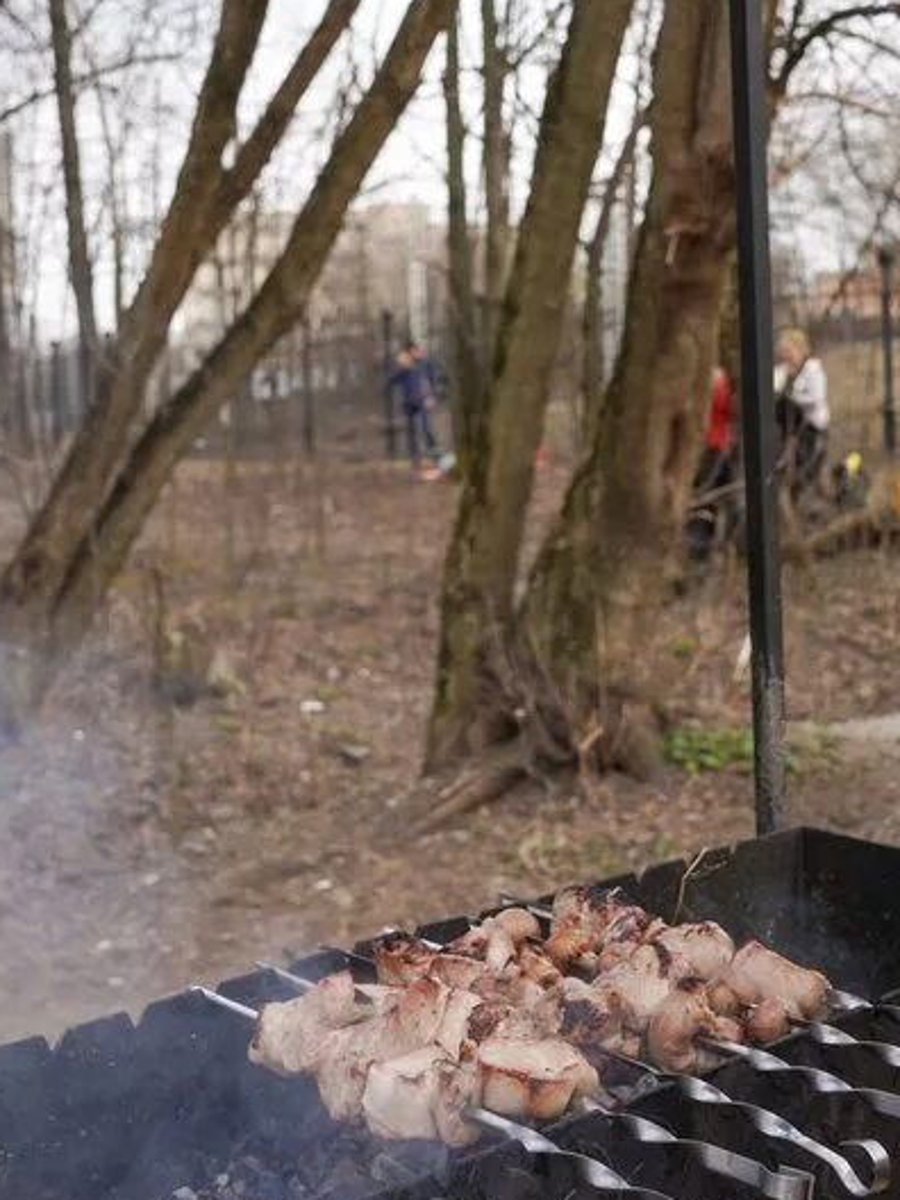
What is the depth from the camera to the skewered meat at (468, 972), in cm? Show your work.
Edges: (373, 954), (563, 977)
Physical size across the view ≈ 29.0 cm
Size in pixels = √((563 - 373)² + (977 - 954)²) = 191 px
Focal length ≈ 1770 px
Distance from the camera = focal length · physical size / size in pixels = 1770 · 29.0 / 191 = 268.7 cm
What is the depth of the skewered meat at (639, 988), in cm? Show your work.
Edges: (616, 961), (658, 1013)
Physical size across the view ≈ 9.8 cm
Size in pixels = √((658 - 616)² + (1013 - 961)²) = 67 px
Distance from the camera = focal length · physical size / size in pixels = 1770 · 9.8 / 67 = 258.9 cm
